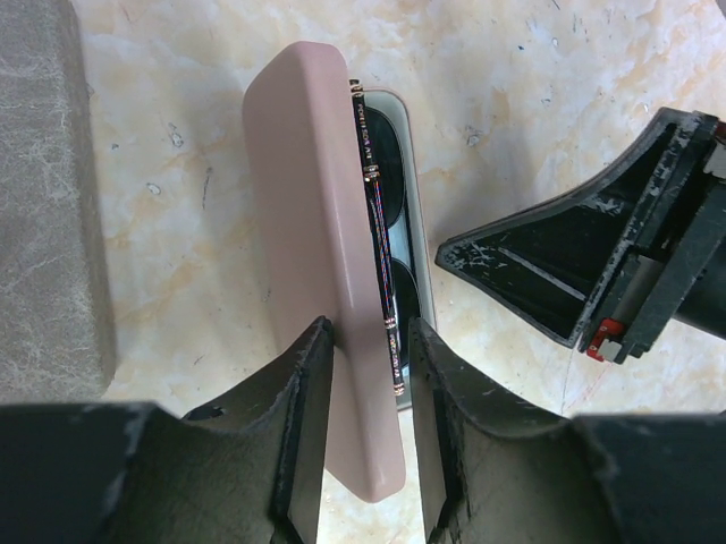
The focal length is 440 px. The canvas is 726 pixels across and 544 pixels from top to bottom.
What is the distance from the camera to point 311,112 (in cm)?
13.3

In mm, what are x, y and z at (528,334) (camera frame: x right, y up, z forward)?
(99, -39, 274)

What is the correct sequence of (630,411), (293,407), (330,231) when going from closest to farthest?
(293,407) → (330,231) → (630,411)

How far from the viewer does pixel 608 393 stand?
303 mm

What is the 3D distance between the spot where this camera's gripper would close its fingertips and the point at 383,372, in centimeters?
1.5

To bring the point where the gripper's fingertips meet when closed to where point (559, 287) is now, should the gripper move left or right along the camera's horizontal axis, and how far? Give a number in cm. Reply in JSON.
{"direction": "right", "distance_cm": 8.4}

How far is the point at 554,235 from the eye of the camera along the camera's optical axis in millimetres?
191

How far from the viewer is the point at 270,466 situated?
0.182 ft

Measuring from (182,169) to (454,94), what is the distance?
0.15 m

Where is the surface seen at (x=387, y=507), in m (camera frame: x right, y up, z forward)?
(0.010, -0.133, 0.249)

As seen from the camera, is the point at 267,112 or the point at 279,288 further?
the point at 279,288

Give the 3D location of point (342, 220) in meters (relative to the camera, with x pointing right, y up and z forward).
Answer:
(-0.008, 0.016, 0.138)

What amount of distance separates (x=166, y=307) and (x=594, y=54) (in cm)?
28.9

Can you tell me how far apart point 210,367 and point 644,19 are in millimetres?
341

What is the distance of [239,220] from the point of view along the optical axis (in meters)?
0.21

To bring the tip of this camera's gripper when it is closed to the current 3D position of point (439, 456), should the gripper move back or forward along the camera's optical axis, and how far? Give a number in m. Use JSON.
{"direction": "back", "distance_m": 0.078}

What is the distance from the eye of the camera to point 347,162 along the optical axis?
137 mm

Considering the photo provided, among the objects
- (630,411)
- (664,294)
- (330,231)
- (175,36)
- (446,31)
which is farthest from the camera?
(630,411)

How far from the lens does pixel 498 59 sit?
25.1 cm

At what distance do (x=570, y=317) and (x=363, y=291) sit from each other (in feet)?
0.34

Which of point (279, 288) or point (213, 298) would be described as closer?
point (279, 288)

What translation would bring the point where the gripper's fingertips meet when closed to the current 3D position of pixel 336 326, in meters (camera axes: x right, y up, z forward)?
(-0.012, 0.001, -0.002)

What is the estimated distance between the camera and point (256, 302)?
215 millimetres

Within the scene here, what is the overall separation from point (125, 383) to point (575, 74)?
0.30 metres

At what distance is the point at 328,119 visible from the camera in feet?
0.44

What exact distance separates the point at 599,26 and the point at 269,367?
299 millimetres

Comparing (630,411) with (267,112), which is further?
(630,411)
